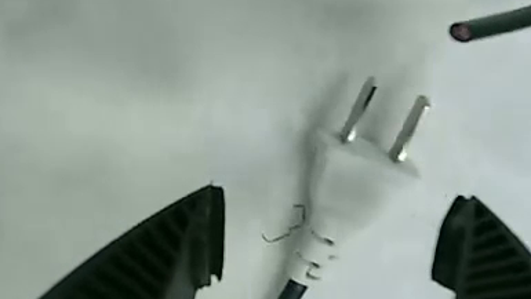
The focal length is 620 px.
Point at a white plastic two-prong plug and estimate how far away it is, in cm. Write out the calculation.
Location: (356, 178)
Edges: (314, 146), (381, 209)
Span in pixels = sqrt((381 - 314)**2 + (209 - 146)**2) = 92 px
Real span ~ 2.3 cm
Distance = focal length * real span / span in pixels = 620 * 2.3 / 92 = 15.5 cm
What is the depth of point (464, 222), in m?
0.114
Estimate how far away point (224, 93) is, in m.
0.145
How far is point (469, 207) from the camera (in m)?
0.118
